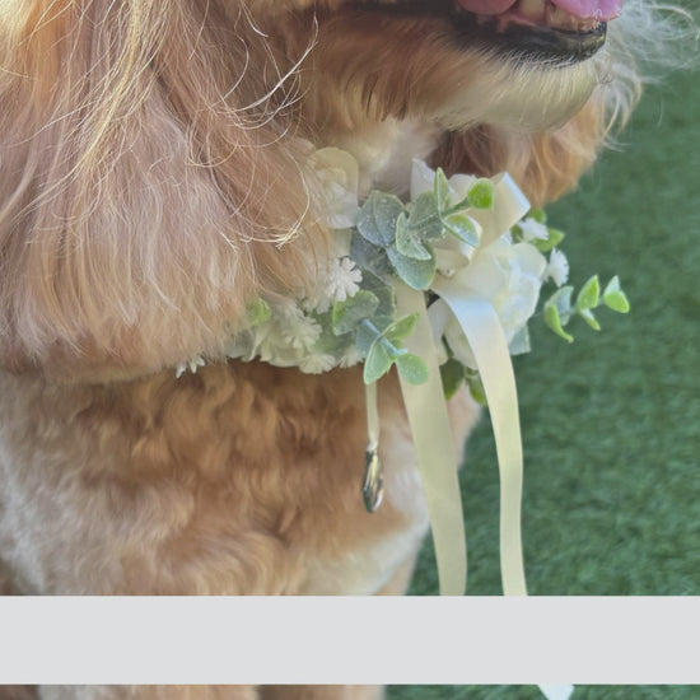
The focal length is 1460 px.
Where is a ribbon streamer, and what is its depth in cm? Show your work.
Position in the image: (434, 449)
Opposite edges: (404, 284), (457, 595)
Apparent span = √((457 − 404)² + (595 − 284)²) = 315 px
Physical span ≈ 17.6 cm
Distance from the camera = focal length × physical span ÷ apparent span = 1460 × 17.6 ÷ 315 = 81.6 cm
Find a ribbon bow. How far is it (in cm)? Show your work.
Position in the image: (495, 392)
Opposite edges: (465, 587), (495, 178)
Apparent span = √((495 − 465)² + (587 − 178)²) = 410 px
Physical span ≈ 23.0 cm
Distance from the camera = focal length × physical span ÷ apparent span = 1460 × 23.0 ÷ 410 = 81.9 cm
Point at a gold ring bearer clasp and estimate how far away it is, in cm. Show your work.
Position in the image: (372, 480)
Opposite edges: (372, 446), (373, 512)
Apparent span = √((373 − 372)² + (512 − 446)²) = 66 px
Physical span ≈ 3.6 cm
Distance from the camera = focal length × physical span ÷ apparent span = 1460 × 3.6 ÷ 66 = 79.6 cm
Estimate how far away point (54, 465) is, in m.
0.79
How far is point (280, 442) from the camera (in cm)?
79.8
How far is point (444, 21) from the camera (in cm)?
71.2
